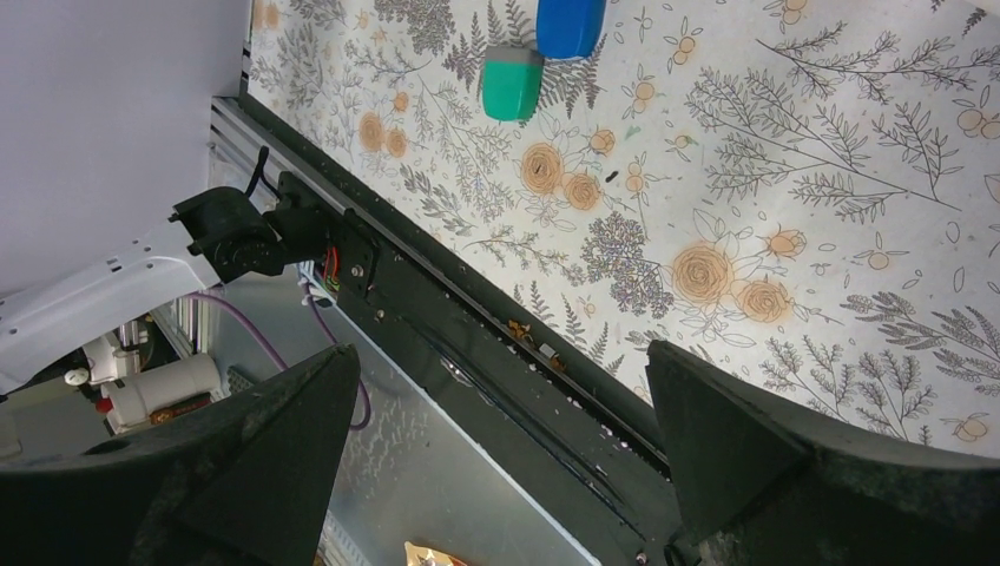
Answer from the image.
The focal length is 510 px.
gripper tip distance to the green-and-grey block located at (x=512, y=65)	29 cm.
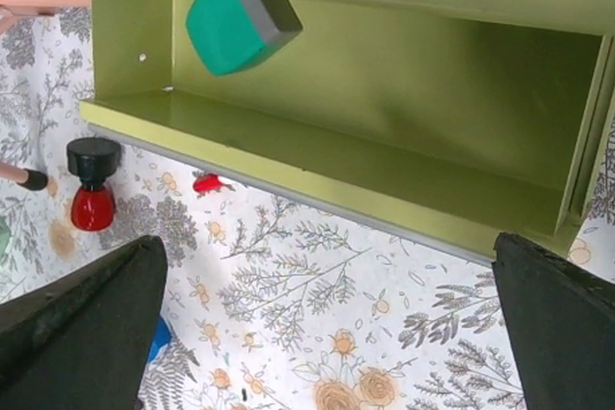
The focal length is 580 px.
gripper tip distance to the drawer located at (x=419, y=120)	13 cm.
